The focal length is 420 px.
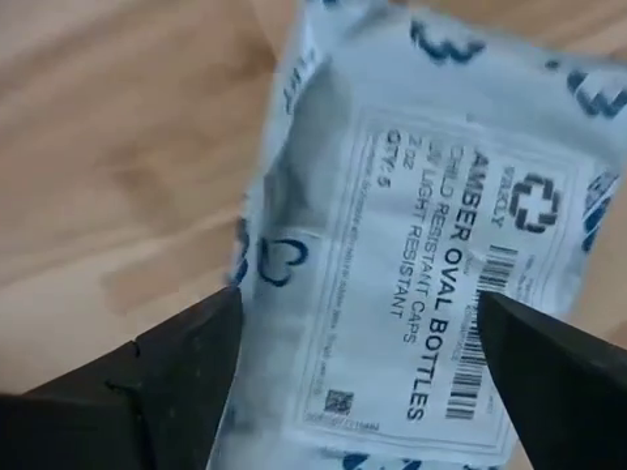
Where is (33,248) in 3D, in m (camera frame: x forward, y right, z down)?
(0.168, -0.110, 0.005)

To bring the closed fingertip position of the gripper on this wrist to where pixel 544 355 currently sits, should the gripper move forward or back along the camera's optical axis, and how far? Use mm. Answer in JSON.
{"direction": "back", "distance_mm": 32}

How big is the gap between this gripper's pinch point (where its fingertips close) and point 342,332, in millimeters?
15

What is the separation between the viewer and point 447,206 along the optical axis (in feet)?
0.39

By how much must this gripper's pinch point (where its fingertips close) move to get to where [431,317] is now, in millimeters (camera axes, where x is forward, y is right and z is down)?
(13, 20, 4)

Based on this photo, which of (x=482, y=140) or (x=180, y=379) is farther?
(x=482, y=140)

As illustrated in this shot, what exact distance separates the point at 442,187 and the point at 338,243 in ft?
0.11

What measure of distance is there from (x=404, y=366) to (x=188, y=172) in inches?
4.11

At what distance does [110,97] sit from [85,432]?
14.3 cm

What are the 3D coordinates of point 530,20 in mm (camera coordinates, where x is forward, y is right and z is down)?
(152, 80, -79)

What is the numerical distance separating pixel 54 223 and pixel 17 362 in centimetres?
6.0

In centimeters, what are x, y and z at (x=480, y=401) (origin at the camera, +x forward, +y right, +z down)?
(12.8, 5.2, 5.2)

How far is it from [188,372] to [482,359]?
0.09 meters

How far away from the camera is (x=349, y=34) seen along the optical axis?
111 mm

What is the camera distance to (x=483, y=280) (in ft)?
0.40

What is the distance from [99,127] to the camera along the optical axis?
0.16m

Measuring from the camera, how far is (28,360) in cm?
17.4

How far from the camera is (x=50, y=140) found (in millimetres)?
163

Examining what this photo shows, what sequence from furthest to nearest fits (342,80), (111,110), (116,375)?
(111,110) → (342,80) → (116,375)

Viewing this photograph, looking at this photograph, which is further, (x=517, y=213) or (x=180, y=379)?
(x=517, y=213)

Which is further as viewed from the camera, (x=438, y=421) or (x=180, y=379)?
(x=438, y=421)

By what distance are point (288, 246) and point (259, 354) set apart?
1.29 inches

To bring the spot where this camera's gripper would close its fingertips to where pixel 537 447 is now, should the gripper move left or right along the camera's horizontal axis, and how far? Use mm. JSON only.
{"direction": "right", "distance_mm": 30}

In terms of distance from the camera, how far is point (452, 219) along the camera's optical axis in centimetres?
11.8

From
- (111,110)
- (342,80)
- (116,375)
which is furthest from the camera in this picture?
(111,110)

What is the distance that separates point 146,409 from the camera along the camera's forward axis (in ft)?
0.20

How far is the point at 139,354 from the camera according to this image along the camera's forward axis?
2.76 inches
